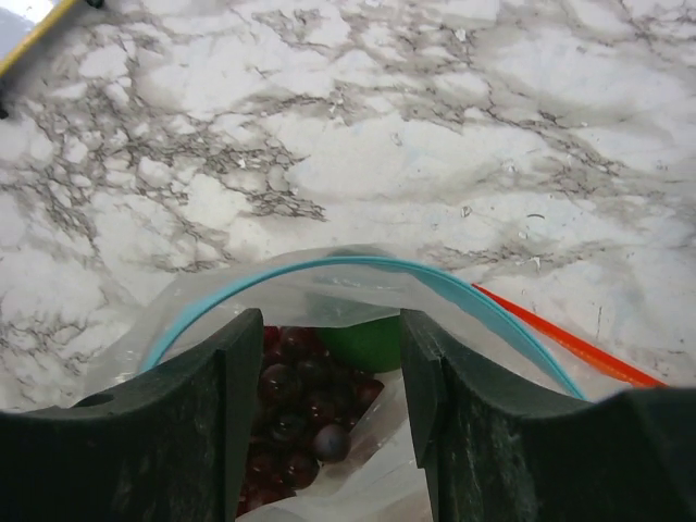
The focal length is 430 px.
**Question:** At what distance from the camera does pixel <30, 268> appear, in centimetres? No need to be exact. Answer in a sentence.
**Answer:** Pixel <30, 268> sits 37 cm from the camera.

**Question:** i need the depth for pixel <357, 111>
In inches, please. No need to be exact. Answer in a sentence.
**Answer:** Relative to the camera, pixel <357, 111> sits at a depth of 14 in.

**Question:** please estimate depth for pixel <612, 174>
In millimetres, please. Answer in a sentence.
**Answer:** From the viewpoint of this photo, pixel <612, 174> is 288 mm away.

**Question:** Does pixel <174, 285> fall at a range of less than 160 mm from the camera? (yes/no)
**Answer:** No

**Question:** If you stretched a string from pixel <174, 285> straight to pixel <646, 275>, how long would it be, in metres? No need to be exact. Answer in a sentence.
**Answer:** Measured point to point, pixel <174, 285> and pixel <646, 275> are 0.33 m apart.

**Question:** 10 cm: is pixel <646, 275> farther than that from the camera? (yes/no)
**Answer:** Yes

